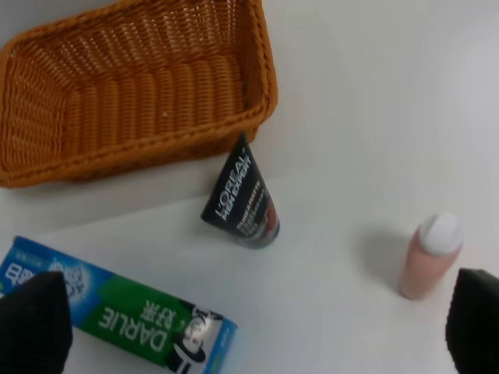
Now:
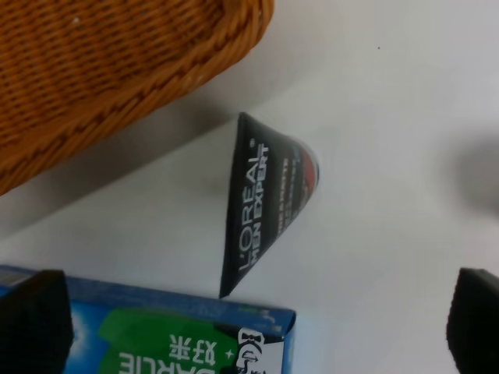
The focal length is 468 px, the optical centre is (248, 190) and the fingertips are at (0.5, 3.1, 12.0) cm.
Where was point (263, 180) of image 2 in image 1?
[243, 177]
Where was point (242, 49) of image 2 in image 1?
[252, 123]
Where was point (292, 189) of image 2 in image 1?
[257, 206]
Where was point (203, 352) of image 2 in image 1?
[164, 317]
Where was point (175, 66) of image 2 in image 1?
[214, 124]
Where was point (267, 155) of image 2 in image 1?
[249, 166]
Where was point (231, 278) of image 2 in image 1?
[210, 213]
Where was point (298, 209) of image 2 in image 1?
[258, 227]
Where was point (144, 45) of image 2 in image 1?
[197, 122]
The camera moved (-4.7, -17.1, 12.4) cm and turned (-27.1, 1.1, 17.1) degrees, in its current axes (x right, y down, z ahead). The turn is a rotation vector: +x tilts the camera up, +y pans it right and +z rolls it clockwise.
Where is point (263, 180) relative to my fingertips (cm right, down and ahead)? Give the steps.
Same point in image 1: (243, 177)
Lens distortion: small
Corrected for the turn = (243, 177) rotated by (27.1, -1.1, -17.1) degrees = (192, -58)
Parallax in y = -58 − 180 = -238 px
Pixels from centre = -58 − 190 = -248 px
Depth = (focal length × move down − pixels from centre × move ahead) ÷ parallax = (468 × (-17.1) − (-248) × 12.4) ÷ (-238) = (-8002.8 − (-3075.2)) ÷ (-238) = -4927.6 ÷ (-238) = 20.7 cm
Right of the camera = (x − centre x) × depth ÷ focal length = (263 − 248) × 20.7 ÷ 468 = 0.7 cm
Down from the camera = (y − centre y) × depth ÷ focal length = (180 − 190) × 20.7 ÷ 468 = -0.4 cm
From the fingertips = (right, down, depth) − fingertips = (0.7, -0.4, 20.7) − (0.5, 3.1, 12.0) = (0.2, -3.5, 8.7) cm
Would closing now pinch that exact spot? no
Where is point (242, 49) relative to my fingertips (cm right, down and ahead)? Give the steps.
Same point in image 1: (252, 123)
Lens distortion: small
Corrected for the turn = (252, 123) rotated by (27.1, -1.1, -17.1) degrees = (181, -133)
Parallax in y = -133 − 49 = -182 px
Pixels from centre = -133 − 190 = -323 px
Depth = (focal length × move down − pixels from centre × move ahead) ÷ parallax = (468 × (-17.1) − (-323) × 12.4) ÷ (-182) = (-8002.8 − (-4005.2)) ÷ (-182) = -3997.6 ÷ (-182) = 22.0 cm
Right of the camera = (x − centre x) × depth ÷ focal length = (242 − 248) × 22.0 ÷ 468 = -0.3 cm
Down from the camera = (y − centre y) × depth ÷ focal length = (49 − 190) × 22.0 ÷ 468 = -6.6 cm
From the fingertips = (right, down, depth) − fingertips = (-0.3, -6.6, 22.0) − (0.5, 3.1, 12.0) = (-0.8, -9.7, 10.0) cm
Would closing now pinch that exact spot? no
